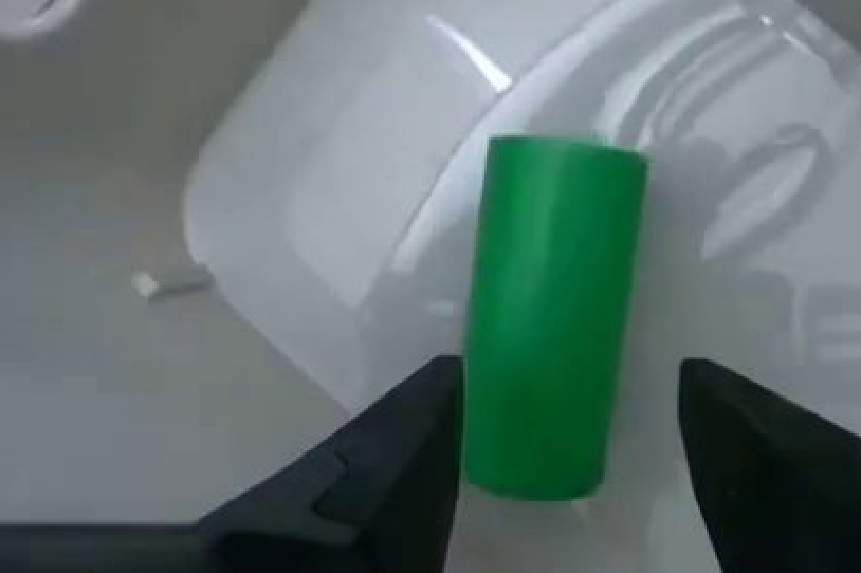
What's the actual width across the green cylinder? Reply in plain English.
Answer: The span of the green cylinder from edge to edge is 2.9 cm.
Say the depth of the green cylinder. Reply in plain English.
Answer: From the lens, the green cylinder is about 12.0 cm away.
Can u tell how long the green cylinder is
Reply in plain English.
Answer: The span of the green cylinder along its longest direction is 6.4 cm.
Looking at this photo, what's the depth of the tray? Reply in plain English.
Answer: The distance from the camera to the tray is 15.1 cm.
